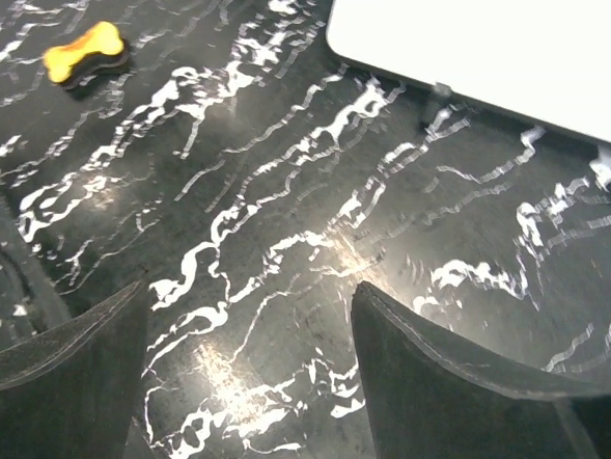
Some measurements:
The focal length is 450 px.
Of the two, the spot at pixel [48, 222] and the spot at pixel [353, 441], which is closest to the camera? The spot at pixel [353, 441] is the nearer one.
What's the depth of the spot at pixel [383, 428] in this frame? The depth is 116 millimeters.
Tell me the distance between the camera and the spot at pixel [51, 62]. The spot at pixel [51, 62] sits about 396 millimeters away.
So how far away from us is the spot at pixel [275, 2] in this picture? Its depth is about 422 millimeters.
